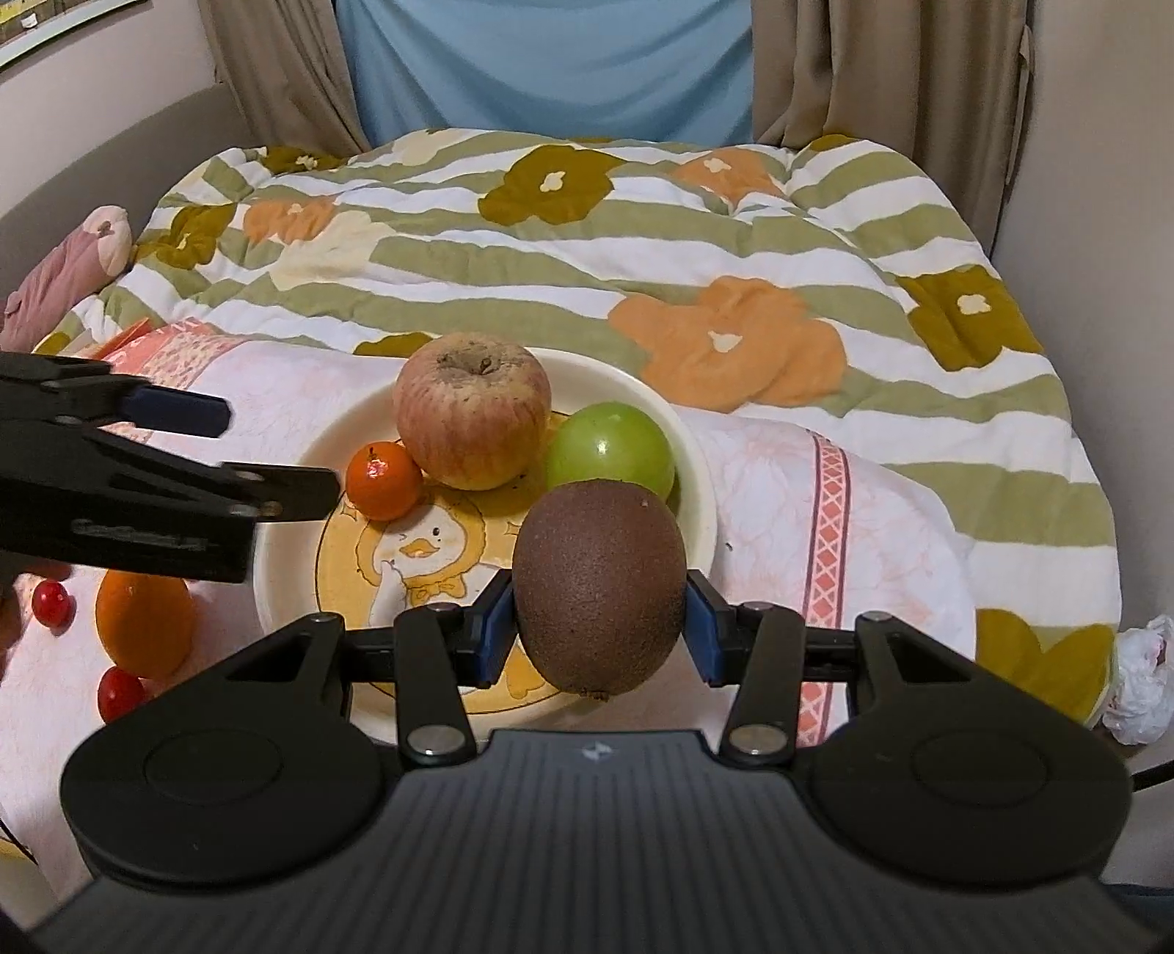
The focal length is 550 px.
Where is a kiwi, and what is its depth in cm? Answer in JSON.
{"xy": [601, 548], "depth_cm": 12.2}
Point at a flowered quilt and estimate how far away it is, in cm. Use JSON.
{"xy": [817, 289], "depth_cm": 62.2}
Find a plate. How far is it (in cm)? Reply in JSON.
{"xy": [454, 541], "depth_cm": 23.9}
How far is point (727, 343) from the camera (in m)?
0.593
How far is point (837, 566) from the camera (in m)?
0.219
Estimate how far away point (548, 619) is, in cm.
11.8
